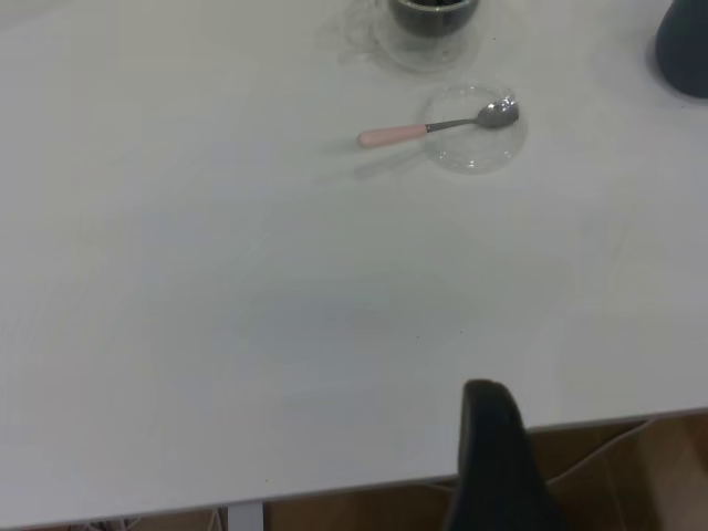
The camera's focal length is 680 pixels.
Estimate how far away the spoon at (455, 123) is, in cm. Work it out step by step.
Real span ≈ 13.4 cm
Edges: (362, 146), (518, 109)
Span in the image = √((518 - 362)² + (146 - 109)²) = 160 px
Distance from the camera = focal length · real span / span in the image = 680 · 13.4 / 160 = 57.0 cm
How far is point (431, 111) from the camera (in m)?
0.572
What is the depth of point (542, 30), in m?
0.608
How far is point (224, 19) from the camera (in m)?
0.622
